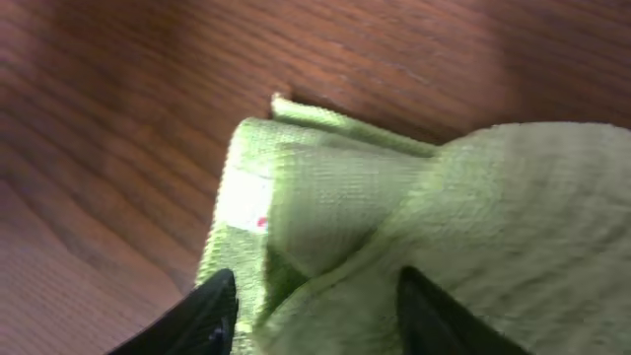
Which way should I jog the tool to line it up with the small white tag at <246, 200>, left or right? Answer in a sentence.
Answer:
Horizontally, the small white tag at <246, 200> is offset from the gripper to the left.
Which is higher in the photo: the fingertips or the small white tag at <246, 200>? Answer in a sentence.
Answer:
The small white tag at <246, 200> is higher in the photo.
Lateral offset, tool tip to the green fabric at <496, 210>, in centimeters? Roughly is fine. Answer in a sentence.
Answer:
Laterally, the green fabric at <496, 210> lies away from the gripper tips by 6 centimeters to the right.
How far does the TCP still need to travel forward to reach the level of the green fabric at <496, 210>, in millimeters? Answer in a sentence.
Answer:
The axial distance from the jaws to the green fabric at <496, 210> is 16 millimeters.
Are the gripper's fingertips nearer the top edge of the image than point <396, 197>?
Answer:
No.
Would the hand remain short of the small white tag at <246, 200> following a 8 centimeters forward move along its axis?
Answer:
no
